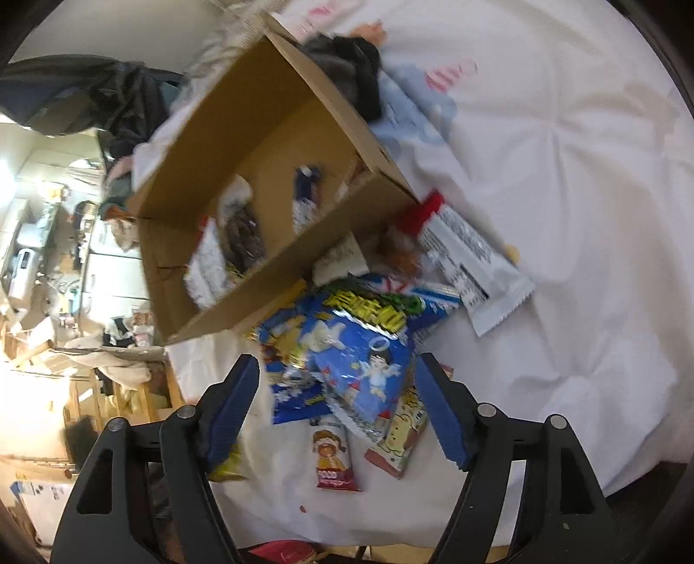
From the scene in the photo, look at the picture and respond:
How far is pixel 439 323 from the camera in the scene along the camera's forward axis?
16.7 cm

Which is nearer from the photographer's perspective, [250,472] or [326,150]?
[326,150]

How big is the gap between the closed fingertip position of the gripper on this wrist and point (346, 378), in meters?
0.03

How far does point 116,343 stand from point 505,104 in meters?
2.59

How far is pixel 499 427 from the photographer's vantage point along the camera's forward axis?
0.06m

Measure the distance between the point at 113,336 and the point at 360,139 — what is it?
2.53 metres

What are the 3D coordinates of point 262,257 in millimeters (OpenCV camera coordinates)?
(-80, -34, 283)

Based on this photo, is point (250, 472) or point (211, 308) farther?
point (250, 472)

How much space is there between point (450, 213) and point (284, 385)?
175mm

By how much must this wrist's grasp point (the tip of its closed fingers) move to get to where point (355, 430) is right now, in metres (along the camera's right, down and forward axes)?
(0.010, 0.049, 0.016)

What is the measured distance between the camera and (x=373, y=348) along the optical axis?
153 millimetres

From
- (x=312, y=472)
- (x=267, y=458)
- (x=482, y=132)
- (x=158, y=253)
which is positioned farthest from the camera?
(x=158, y=253)

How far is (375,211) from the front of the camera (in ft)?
0.52

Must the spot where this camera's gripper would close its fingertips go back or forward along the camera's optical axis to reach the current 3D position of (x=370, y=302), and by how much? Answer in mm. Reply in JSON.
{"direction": "forward", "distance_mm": 33}

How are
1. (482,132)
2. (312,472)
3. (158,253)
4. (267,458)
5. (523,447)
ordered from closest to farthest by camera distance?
(523,447), (482,132), (312,472), (267,458), (158,253)

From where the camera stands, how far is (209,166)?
0.893ft

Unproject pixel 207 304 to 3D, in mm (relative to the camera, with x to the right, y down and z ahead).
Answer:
(-138, 17, 264)

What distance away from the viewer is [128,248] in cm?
83.0

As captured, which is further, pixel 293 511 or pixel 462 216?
pixel 293 511

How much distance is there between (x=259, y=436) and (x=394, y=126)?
358 millimetres

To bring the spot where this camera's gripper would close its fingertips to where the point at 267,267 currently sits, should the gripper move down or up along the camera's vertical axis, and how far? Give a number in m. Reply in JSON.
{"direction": "up", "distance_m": 0.050}

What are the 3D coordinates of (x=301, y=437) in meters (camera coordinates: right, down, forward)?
(-0.034, 0.145, 0.231)

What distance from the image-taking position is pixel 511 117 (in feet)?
0.44

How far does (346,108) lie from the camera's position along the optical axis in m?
0.15

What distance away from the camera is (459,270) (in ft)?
0.50

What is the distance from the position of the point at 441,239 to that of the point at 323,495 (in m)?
0.25

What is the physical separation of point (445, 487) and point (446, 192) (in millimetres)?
211
